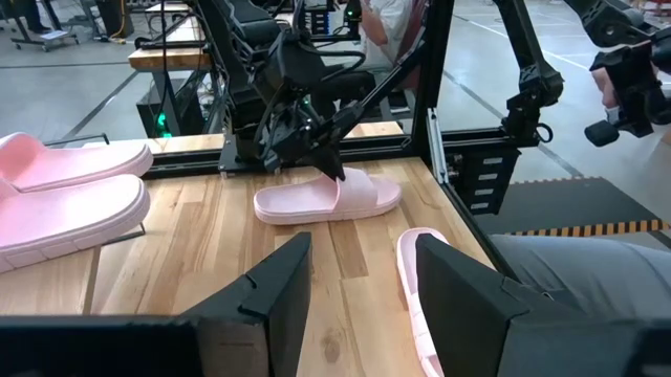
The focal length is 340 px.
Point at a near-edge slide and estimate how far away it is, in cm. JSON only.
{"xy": [406, 250], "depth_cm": 48.9}
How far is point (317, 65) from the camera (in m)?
0.48
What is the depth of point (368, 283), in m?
0.48
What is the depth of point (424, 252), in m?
0.09
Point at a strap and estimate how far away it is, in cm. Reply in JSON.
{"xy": [358, 190], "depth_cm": 57.0}
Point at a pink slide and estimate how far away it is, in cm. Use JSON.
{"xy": [318, 200], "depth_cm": 58.6}
